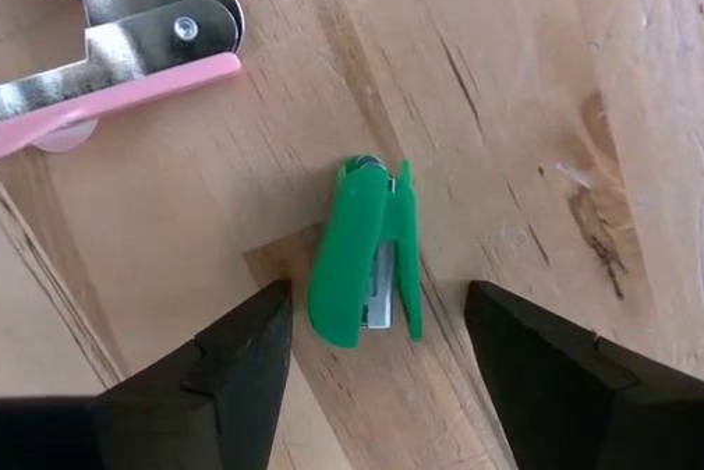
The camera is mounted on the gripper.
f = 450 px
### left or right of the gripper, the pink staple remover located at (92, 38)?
left

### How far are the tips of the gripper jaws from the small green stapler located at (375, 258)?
about 2.2 centimetres

